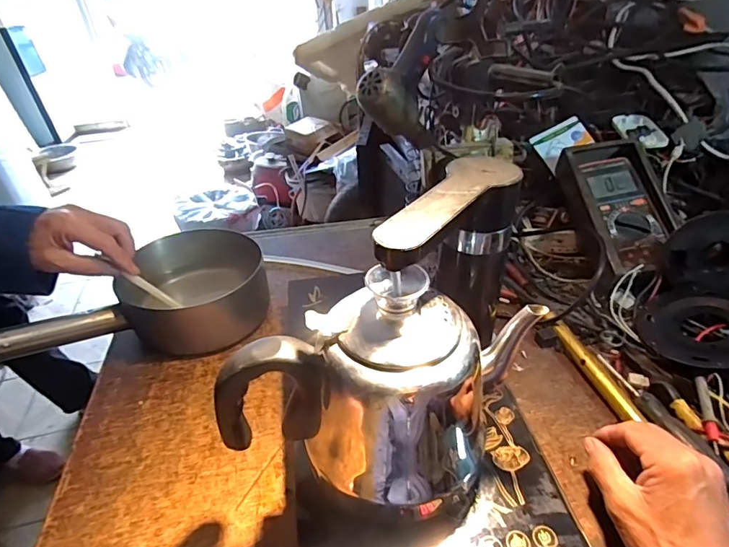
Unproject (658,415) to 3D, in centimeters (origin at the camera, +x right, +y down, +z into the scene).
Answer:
(28.1, 13.5, 41.9)

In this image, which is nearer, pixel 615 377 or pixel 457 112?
pixel 615 377

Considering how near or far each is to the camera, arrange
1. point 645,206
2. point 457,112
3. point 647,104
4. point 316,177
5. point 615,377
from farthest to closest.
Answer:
point 316,177 > point 647,104 > point 457,112 > point 645,206 > point 615,377

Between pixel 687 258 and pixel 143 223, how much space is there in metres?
2.538

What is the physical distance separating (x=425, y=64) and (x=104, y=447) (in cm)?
56.8

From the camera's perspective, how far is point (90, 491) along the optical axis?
1.282 ft

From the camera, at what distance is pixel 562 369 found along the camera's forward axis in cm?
49.6

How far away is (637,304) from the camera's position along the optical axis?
1.775 feet

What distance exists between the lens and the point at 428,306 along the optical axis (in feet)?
0.940

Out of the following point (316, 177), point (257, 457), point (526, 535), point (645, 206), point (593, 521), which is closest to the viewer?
point (526, 535)

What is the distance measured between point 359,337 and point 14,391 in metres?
1.721

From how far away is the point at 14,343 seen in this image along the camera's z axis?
1.495 ft

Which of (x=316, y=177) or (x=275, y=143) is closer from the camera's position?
(x=316, y=177)

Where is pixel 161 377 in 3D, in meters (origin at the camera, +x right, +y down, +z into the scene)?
(-0.217, 0.112, 0.494)

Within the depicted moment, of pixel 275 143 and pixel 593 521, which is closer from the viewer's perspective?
pixel 593 521

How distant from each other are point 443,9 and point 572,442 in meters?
0.533

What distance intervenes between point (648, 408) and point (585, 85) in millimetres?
745

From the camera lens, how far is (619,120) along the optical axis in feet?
2.646

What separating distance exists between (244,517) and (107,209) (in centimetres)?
265.6

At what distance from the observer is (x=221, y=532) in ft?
1.181

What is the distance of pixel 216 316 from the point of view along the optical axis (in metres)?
0.532

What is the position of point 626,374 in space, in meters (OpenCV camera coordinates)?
(0.293, 0.113, 0.493)

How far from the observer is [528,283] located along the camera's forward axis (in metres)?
0.604
